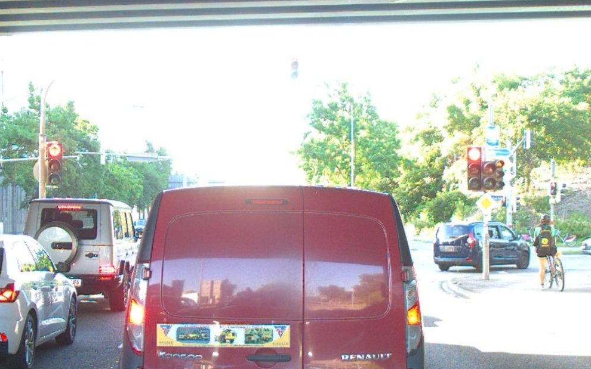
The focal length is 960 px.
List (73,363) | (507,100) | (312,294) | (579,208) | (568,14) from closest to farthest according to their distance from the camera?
1. (312,294)
2. (73,363)
3. (568,14)
4. (579,208)
5. (507,100)

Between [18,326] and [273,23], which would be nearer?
[18,326]

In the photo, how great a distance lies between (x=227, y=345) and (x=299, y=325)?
393mm

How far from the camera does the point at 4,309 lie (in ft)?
31.7

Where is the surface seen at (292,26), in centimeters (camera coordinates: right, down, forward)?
(-5, -295, 1911)

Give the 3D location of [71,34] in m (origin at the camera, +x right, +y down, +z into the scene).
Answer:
(-4.53, -2.89, 19.54)

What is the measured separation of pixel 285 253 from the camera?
506cm

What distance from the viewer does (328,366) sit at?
5.03 m

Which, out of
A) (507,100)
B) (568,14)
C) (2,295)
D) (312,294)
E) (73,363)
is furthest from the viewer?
(507,100)

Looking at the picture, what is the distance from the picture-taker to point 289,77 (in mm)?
26222

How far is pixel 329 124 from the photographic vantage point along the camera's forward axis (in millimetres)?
73556

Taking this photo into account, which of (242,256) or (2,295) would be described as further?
(2,295)

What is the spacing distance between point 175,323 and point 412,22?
1451cm

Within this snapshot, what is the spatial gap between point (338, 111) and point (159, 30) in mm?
55163

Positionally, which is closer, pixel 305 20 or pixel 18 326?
pixel 18 326

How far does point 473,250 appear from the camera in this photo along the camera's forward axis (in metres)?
32.0

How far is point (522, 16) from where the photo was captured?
737 inches

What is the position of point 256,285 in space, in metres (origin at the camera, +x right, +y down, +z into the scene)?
(-0.20, 0.51, 5.02)

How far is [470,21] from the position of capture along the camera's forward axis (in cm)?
1870

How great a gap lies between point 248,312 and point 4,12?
46.0 feet

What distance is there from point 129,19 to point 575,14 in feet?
27.7

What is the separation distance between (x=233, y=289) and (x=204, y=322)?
0.75 feet

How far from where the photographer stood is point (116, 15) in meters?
18.4
